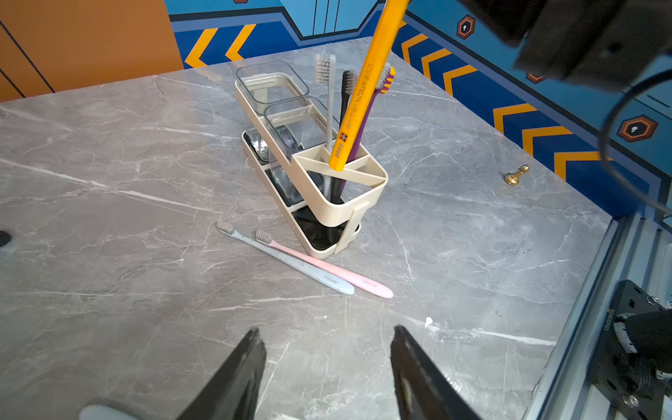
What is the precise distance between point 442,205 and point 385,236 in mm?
127

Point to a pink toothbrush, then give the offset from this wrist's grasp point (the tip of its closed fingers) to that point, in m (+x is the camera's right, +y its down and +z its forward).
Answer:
(327, 267), offset (-0.002, 0.021, 0.199)

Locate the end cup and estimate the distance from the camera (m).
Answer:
(272, 86), 0.327 m

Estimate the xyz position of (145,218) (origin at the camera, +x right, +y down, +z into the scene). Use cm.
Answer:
(-22.6, 1.5, 29.0)

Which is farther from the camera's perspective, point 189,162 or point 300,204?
point 189,162

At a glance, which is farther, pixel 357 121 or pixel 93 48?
pixel 93 48

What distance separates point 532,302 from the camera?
12.93 inches

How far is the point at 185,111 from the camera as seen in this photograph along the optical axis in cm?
39.9

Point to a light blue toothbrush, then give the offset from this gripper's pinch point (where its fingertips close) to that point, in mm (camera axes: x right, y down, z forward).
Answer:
(291, 261), offset (-47, 14, 192)

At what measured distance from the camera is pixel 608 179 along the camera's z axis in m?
0.50

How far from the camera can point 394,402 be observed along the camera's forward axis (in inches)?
9.38

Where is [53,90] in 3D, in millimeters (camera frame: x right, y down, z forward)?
(-448, -176, 382)

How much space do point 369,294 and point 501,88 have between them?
0.60 meters

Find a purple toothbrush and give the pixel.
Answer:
(385, 79)

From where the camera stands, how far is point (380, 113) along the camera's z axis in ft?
1.65

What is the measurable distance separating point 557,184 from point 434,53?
43.9 cm

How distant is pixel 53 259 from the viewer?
249 mm

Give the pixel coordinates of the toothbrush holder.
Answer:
(312, 214)

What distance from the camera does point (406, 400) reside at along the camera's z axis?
3.19 inches

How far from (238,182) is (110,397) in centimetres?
24.0

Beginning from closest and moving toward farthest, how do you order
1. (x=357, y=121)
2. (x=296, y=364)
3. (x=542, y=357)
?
1. (x=357, y=121)
2. (x=296, y=364)
3. (x=542, y=357)

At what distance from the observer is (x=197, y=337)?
236 mm

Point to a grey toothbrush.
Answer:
[330,105]
